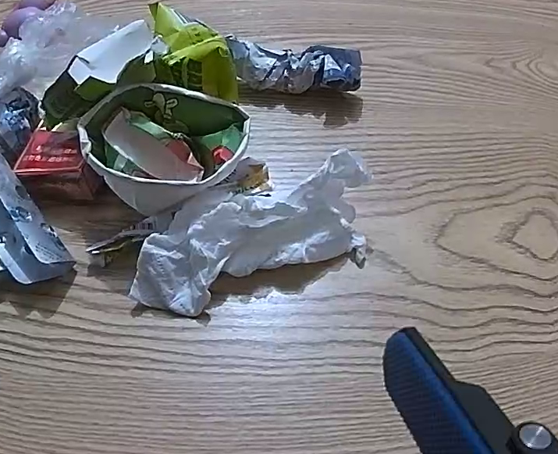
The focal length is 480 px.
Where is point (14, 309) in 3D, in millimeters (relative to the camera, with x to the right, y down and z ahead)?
(-144, 47, 233)

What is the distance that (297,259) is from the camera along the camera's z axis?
246 millimetres

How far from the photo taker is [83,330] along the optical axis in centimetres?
23.0

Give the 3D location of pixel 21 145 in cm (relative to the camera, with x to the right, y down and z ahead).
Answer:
(-17.0, -5.4, 28.2)

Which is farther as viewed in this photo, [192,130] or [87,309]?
[192,130]

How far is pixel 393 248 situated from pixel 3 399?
0.741 ft

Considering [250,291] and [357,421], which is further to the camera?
[250,291]

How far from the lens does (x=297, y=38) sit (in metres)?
0.397

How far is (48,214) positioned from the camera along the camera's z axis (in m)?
0.273

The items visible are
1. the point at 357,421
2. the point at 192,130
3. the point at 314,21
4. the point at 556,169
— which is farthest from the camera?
the point at 314,21

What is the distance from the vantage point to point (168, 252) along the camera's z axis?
233mm

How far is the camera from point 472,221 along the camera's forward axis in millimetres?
284

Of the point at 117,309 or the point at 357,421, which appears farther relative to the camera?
the point at 117,309

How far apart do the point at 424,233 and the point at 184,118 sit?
155mm

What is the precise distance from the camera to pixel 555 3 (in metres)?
0.499

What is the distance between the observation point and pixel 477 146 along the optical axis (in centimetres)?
32.4

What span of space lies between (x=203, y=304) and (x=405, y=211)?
0.134m

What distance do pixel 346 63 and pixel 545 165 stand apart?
168 mm

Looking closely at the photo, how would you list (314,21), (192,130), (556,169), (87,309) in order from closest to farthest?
(87,309) → (192,130) → (556,169) → (314,21)

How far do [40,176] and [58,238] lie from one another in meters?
0.045

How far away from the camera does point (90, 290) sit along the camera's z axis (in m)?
0.244

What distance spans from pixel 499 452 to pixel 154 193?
20.3cm

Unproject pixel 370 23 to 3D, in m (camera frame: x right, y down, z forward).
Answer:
(0.092, -0.188, 0.419)
